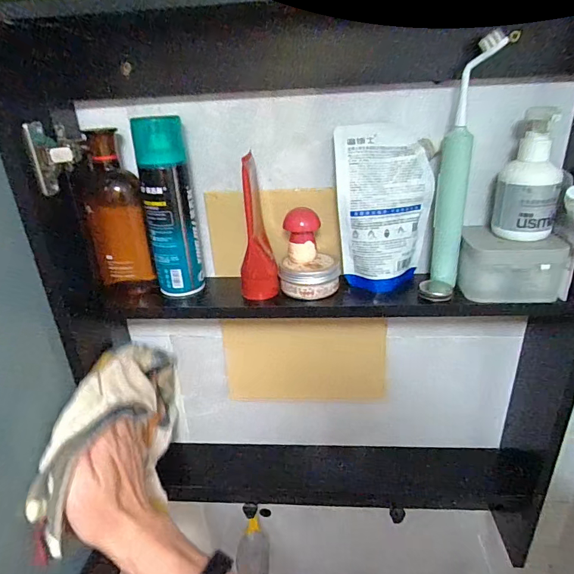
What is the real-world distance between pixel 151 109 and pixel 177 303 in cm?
21.4

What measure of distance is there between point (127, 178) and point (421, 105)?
1.035ft

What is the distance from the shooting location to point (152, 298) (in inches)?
19.40

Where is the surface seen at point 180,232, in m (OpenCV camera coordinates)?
(-0.114, -0.058, 0.447)

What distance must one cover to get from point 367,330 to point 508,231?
0.688ft

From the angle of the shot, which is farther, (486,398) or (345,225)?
(486,398)

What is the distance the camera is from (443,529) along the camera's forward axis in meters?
0.827

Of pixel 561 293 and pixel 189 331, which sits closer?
pixel 561 293

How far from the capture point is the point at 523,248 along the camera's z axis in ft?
1.342

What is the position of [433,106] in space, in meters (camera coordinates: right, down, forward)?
(0.149, -0.183, 0.423)

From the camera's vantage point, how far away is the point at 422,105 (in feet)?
1.392

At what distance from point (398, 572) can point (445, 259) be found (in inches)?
27.74

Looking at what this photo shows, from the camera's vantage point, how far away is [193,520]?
27.62 inches

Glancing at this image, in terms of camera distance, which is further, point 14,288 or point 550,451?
point 550,451

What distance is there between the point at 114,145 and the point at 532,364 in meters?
0.542

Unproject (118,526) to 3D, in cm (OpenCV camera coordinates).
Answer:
(-15.4, 21.9, 38.2)

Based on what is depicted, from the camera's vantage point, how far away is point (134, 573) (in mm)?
376

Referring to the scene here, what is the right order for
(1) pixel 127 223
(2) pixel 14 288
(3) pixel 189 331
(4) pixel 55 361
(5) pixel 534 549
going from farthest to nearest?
(5) pixel 534 549 > (3) pixel 189 331 > (1) pixel 127 223 > (4) pixel 55 361 > (2) pixel 14 288

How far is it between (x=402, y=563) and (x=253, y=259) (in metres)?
0.743

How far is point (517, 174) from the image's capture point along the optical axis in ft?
1.312

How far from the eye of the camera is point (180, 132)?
42.4cm

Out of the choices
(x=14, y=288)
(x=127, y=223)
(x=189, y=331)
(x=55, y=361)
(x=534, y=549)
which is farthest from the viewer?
(x=534, y=549)

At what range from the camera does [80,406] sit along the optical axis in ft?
1.313
